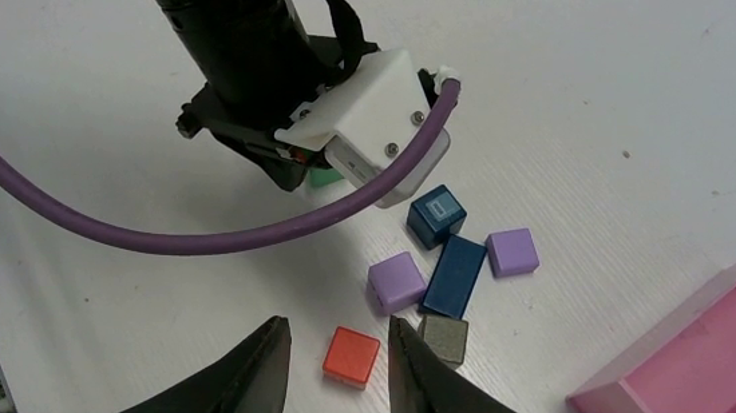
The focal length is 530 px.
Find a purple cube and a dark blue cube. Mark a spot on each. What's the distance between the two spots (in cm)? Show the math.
Purple cube: at (513, 254), depth ~ 37.1 cm
Dark blue cube: at (459, 265), depth ~ 36.7 cm
Difference in the image plane ~ 3.9 cm
Depth difference = 37.1 - 36.7 = 0.4 cm
Straight-line distance = sqrt(difference in the image plane**2 + depth difference**2) = sqrt(3.9**2 + 0.4**2) = 3.9 cm
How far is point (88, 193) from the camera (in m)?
0.395
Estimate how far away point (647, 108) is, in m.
0.435
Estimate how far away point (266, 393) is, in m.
0.115
